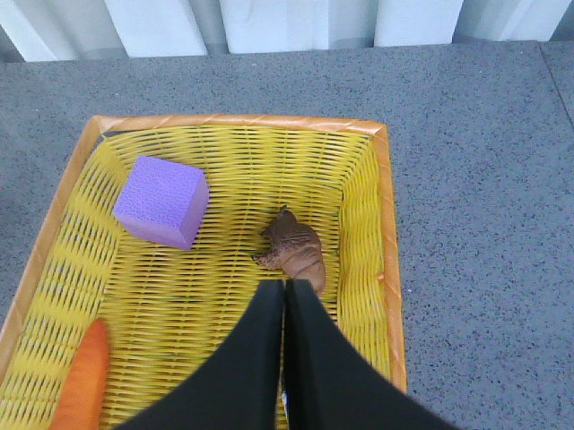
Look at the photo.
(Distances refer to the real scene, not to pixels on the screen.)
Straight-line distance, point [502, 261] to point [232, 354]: 40 centimetres.
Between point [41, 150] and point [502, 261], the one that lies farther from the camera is point [41, 150].
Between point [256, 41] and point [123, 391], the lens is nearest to point [123, 391].
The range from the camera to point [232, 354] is 8 centimetres.
